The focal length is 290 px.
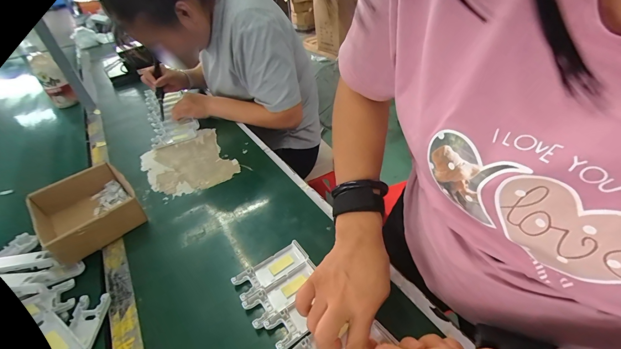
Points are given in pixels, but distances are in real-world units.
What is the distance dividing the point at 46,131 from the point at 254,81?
0.889 m

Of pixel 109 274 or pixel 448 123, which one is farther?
pixel 109 274

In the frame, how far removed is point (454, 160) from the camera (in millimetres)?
199

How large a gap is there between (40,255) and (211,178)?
287 millimetres

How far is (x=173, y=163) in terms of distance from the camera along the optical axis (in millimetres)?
646

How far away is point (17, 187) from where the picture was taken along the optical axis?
3.626 ft

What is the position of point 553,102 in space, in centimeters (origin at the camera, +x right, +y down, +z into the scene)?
(13.5, -4.0, 15.9)

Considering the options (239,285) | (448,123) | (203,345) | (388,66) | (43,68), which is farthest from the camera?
(43,68)

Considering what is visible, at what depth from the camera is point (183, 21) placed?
640 millimetres

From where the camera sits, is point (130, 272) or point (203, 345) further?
point (130, 272)

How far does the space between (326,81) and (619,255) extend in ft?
5.834

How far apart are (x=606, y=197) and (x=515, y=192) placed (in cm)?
4.0

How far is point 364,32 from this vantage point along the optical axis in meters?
0.288

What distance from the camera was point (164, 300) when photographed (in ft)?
1.310

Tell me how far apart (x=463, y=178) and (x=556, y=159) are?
0.170ft

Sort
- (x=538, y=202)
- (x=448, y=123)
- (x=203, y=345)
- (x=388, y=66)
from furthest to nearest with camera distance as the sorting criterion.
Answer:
(x=203, y=345), (x=388, y=66), (x=448, y=123), (x=538, y=202)

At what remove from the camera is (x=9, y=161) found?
104.1cm

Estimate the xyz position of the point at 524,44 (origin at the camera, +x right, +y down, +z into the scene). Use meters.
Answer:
(0.123, -0.075, 0.164)

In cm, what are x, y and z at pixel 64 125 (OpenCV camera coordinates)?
(-90.8, -18.0, 105.6)

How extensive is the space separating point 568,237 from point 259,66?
24.94 inches

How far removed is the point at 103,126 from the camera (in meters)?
0.845

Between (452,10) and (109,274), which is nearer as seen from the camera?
(452,10)

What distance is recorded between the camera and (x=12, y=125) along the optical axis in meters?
0.962
